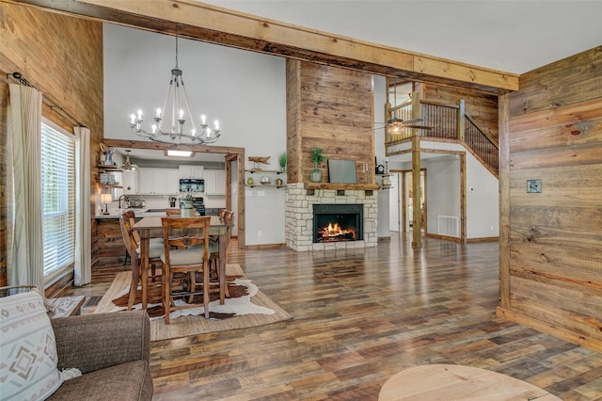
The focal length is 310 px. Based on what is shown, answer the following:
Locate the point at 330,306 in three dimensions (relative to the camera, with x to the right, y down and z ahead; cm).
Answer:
(32, 113, 334)

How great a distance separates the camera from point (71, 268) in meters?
4.25

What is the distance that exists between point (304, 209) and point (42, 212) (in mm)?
4513

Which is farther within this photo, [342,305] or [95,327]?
[342,305]

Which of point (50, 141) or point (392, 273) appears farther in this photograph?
point (392, 273)

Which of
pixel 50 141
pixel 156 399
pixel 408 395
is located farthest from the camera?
pixel 50 141

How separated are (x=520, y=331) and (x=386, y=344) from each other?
4.19 feet

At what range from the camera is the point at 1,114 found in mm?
2486

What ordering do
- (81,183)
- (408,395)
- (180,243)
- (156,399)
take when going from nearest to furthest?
1. (408,395)
2. (156,399)
3. (180,243)
4. (81,183)

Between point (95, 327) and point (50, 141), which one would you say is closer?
point (95, 327)

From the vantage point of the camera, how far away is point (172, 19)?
5.93 feet

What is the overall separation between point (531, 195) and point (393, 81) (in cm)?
645

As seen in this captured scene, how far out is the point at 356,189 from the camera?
23.3ft

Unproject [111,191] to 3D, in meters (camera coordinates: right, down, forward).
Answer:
(-4.06, -0.19, 6.73)

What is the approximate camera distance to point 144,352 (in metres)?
1.44

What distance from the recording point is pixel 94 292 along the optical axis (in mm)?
3938

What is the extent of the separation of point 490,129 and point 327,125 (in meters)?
5.82

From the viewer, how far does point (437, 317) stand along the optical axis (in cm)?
302

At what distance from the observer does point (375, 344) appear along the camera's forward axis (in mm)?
2486

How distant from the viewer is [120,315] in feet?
4.83

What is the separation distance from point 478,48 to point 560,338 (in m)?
2.47

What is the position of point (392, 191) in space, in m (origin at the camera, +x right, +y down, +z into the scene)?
(3.04, -0.30, 10.41)

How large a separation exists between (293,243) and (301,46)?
526 cm
